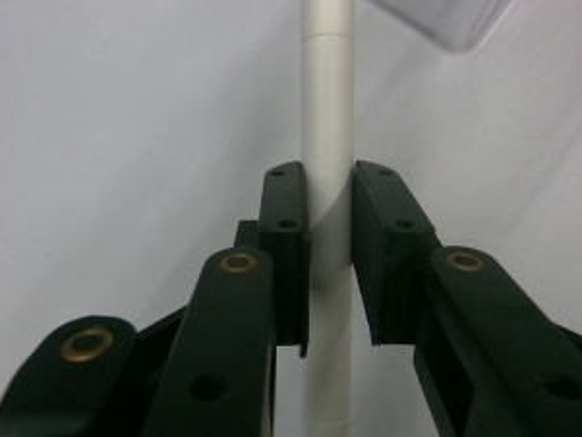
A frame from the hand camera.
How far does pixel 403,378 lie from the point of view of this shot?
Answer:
That's 0.144 meters.
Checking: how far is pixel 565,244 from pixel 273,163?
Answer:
~0.107 meters
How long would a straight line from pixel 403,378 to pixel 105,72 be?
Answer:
My estimate is 0.165 meters.
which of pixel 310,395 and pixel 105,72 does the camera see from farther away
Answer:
I'd go with pixel 105,72.
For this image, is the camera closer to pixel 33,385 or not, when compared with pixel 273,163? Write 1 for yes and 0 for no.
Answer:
1
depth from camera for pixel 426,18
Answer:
Roughly 0.157 meters from the viewpoint.
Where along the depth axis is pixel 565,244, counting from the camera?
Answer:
I'd estimate 0.142 meters.
